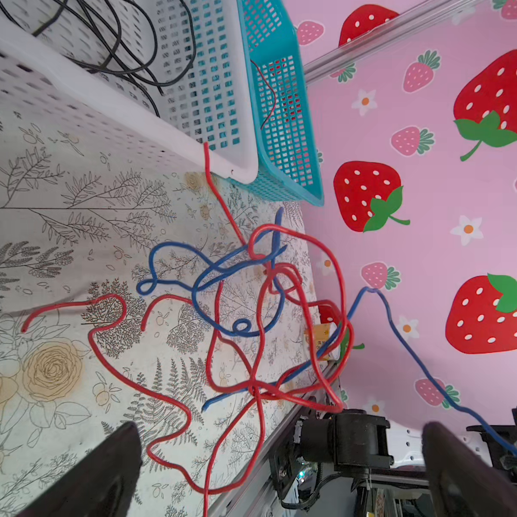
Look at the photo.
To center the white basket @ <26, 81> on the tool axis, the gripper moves 139 mm left and 104 mm up.
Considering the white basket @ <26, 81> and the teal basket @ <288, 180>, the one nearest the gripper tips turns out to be the white basket.
